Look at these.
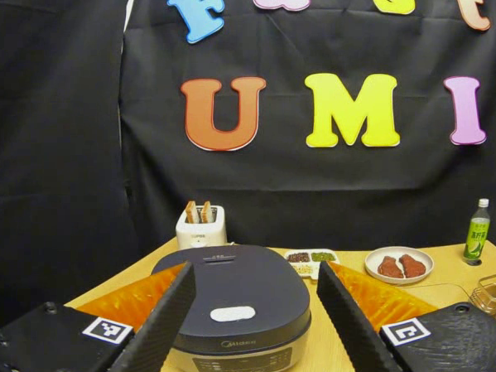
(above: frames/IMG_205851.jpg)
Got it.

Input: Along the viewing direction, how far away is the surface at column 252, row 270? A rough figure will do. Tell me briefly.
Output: Roughly 15 in.
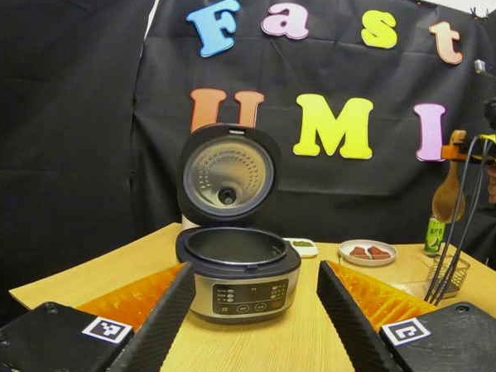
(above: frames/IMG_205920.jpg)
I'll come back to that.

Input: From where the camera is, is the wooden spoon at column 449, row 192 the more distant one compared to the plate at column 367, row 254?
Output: no
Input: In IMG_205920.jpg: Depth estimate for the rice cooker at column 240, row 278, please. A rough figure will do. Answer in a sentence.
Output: Its depth is about 16 in.
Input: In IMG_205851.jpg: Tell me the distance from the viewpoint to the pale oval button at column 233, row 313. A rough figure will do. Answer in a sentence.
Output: It's roughly 11 in from the lens.
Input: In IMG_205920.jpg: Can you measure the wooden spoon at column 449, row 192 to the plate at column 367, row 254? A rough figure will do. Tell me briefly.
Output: About 18 in, straight-line.
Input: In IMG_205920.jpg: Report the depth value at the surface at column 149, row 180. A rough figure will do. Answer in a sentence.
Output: That's 47 in.
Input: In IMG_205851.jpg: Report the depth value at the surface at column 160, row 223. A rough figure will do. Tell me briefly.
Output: 43 in or so.
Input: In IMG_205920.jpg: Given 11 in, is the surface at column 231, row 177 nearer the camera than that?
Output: no
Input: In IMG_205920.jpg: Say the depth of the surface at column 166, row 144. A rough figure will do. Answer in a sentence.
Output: I'd estimate 45 in.
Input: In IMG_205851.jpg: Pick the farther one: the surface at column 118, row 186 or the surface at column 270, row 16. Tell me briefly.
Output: The surface at column 118, row 186, I'd say.
